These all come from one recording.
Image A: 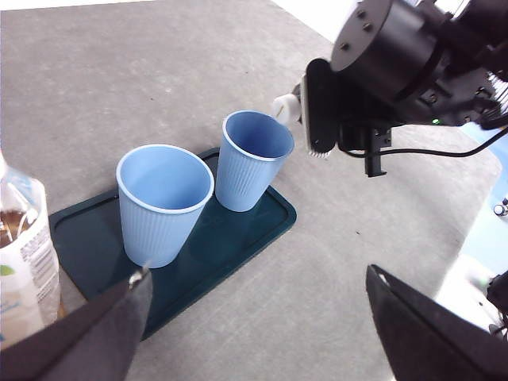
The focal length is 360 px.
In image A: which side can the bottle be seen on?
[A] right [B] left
B
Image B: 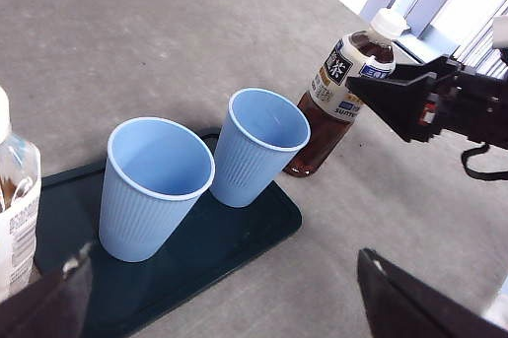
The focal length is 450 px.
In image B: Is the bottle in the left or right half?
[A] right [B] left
A
